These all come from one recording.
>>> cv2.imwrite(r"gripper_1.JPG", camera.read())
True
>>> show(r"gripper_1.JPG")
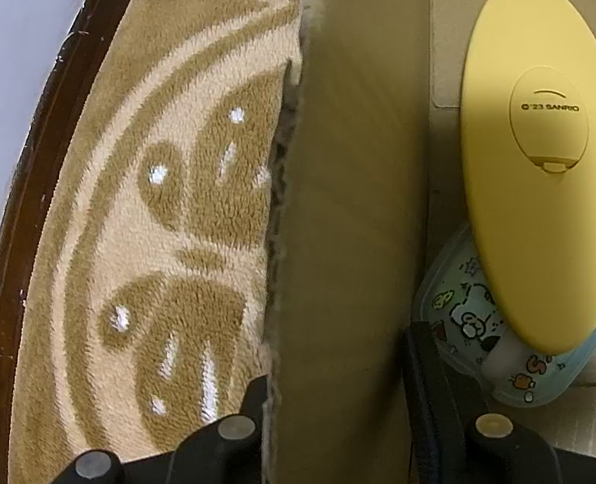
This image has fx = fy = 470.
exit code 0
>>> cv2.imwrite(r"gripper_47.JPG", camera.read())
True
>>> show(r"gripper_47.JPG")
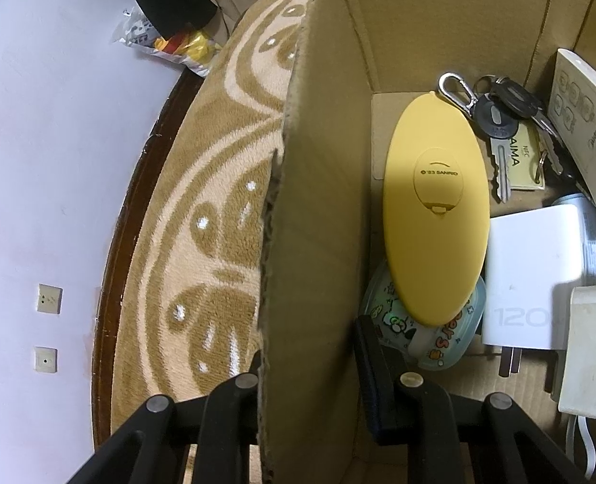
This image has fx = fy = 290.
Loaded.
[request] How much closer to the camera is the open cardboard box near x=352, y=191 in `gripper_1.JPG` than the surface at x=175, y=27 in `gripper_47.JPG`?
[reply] 58.8 centimeters
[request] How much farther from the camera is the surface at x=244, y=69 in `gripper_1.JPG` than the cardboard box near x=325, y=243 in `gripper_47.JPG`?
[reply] 13.5 centimeters
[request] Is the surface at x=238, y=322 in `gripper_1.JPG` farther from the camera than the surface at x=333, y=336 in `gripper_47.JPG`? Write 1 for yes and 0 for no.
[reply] 1
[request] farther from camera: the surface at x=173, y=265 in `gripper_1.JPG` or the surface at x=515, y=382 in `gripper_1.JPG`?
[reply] the surface at x=173, y=265 in `gripper_1.JPG`
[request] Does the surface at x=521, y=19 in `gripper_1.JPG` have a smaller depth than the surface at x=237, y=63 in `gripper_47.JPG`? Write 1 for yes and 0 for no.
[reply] 1
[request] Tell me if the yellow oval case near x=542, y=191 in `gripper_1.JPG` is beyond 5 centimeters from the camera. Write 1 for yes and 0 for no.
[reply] 1
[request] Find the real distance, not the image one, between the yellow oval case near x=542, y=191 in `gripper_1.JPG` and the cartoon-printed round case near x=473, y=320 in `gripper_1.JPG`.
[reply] about 4.1 centimeters
